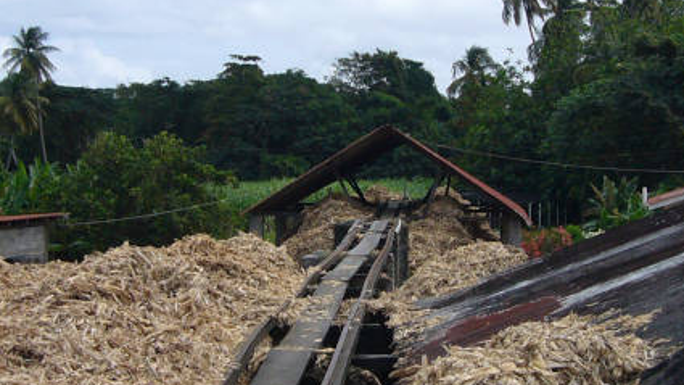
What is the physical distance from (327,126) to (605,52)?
54.1 feet

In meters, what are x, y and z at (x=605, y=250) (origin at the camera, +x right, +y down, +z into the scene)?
(1.69, 0.37, 6.20)

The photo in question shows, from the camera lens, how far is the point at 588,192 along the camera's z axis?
107ft

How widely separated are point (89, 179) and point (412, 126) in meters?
25.0

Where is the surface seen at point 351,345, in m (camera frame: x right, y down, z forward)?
(0.07, 0.98, 6.25)

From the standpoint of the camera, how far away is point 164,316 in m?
6.53

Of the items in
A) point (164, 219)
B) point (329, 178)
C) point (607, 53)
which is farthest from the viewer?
point (607, 53)

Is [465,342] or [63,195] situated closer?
[465,342]

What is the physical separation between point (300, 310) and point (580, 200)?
2668cm

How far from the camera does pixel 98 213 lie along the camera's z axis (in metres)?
27.8

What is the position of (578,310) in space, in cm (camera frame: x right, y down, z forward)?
(107, 53, 437)

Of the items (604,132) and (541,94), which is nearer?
(604,132)

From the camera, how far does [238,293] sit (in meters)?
7.98

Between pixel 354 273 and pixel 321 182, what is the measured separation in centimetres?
1178

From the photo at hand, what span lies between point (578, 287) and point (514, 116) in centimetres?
3375

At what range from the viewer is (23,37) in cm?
5380

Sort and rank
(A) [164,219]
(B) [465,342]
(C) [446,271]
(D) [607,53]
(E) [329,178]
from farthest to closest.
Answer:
(D) [607,53] → (A) [164,219] → (E) [329,178] → (C) [446,271] → (B) [465,342]

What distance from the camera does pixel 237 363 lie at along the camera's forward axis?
225 inches

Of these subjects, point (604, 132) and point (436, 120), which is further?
point (436, 120)

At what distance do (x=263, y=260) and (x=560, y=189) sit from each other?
25.0m

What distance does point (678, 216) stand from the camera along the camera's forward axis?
6341 mm

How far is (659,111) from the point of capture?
29.6 meters

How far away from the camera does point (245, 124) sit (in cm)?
4973
